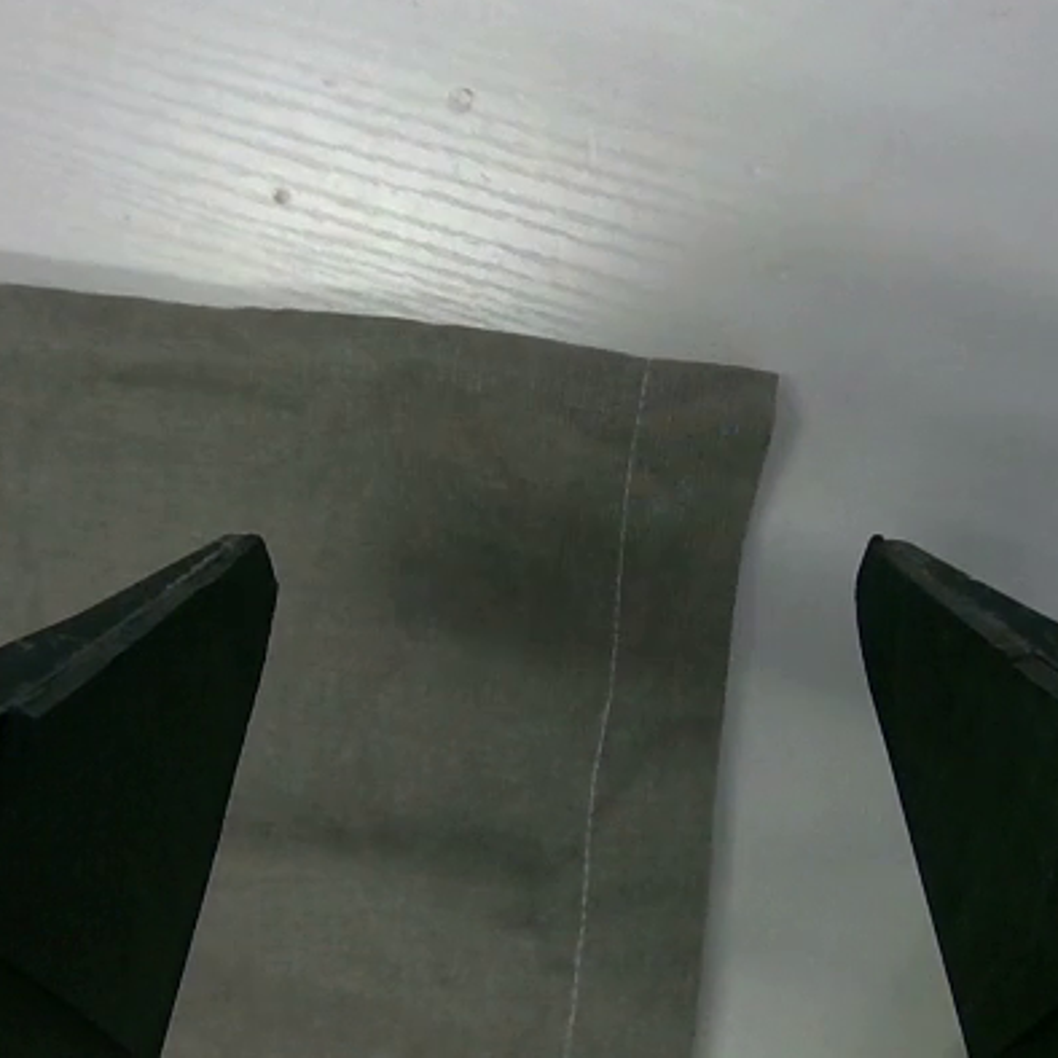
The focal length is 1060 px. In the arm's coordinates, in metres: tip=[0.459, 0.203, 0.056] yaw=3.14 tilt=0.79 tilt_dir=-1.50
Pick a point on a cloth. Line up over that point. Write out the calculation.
Cloth: pixel (463, 871)
Going straight down, the gripper lands at: (580, 503)
Error right in the image ≈ -0.024 m
Error up in the image ≈ -0.072 m
Image right, in the arm's axes = (cos(yaw), sin(yaw)) = (cos(3.14), sin(3.14)) = (-1.000, 0.002)
Image up, in the arm's axes = (-sin(yaw), cos(yaw)) = (-0.002, -1.000)
Move = error right · image right + error up · image up = -0.024 · (-1.000, 0.002) + (-0.072) · (-0.002, -1.000) = (0.024, 0.072) m
New position = tip + move = (0.459, 0.203) + (0.024, 0.072) = (0.483, 0.275) m
Distance to move = √(0.024² + 0.072²) = 0.076 m
Lined up before moving (within 0.02 m)? 0.076 ≥ 0.02, so no
